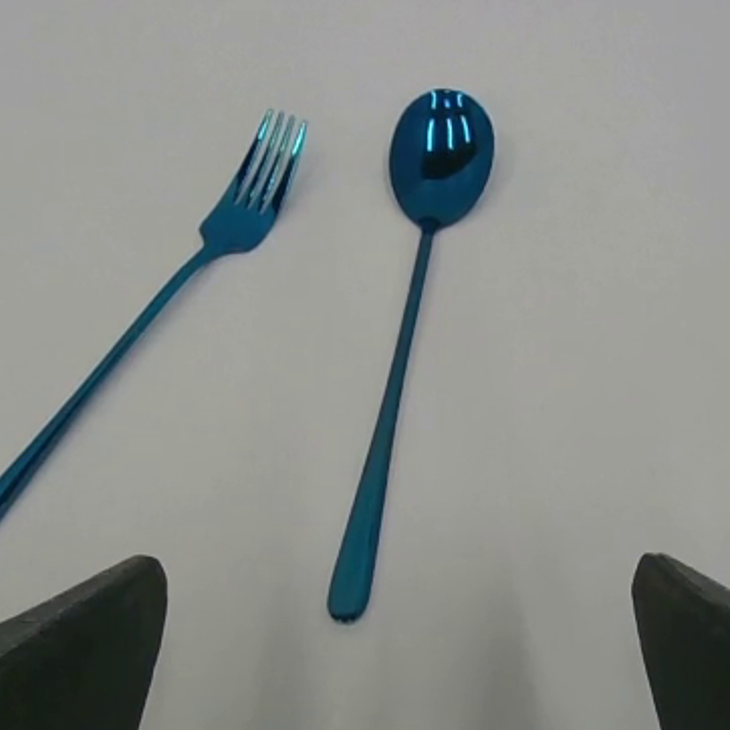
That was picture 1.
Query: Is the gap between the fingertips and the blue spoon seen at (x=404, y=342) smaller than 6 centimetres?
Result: no
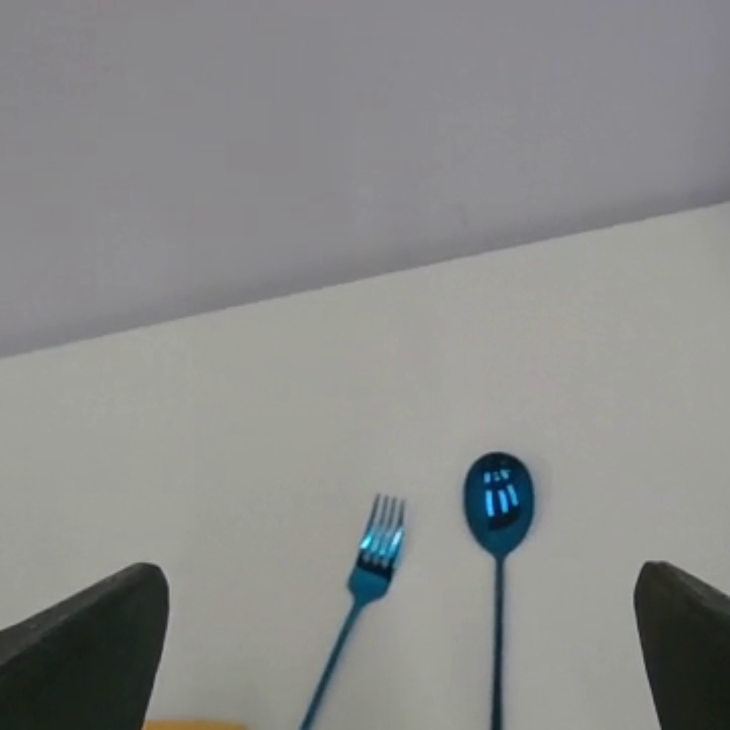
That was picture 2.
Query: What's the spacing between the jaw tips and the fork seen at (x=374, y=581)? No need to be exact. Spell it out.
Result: twenty-eight centimetres
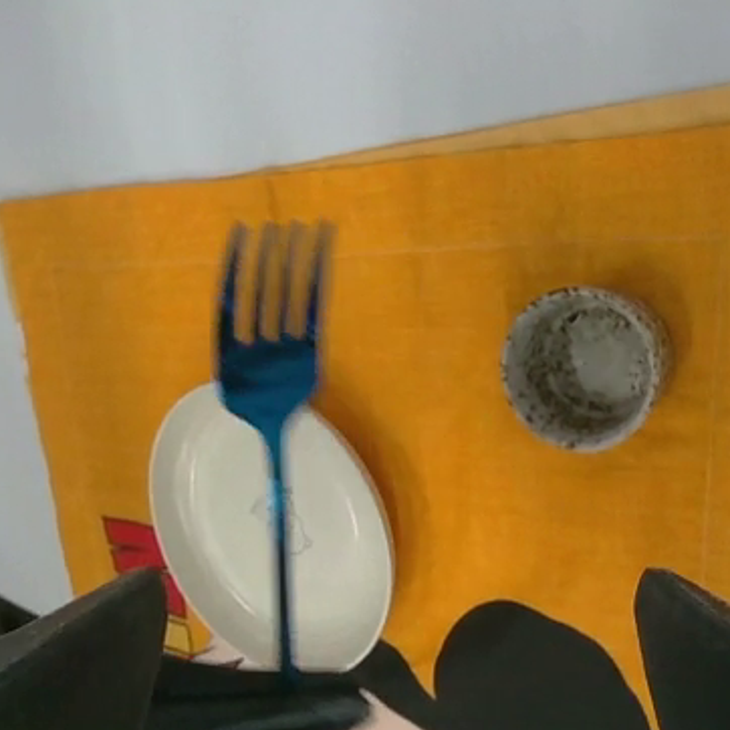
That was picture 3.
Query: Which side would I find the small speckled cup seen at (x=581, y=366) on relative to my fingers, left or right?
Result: right
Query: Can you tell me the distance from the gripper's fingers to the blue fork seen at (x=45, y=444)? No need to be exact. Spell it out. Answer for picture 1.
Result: fifteen centimetres
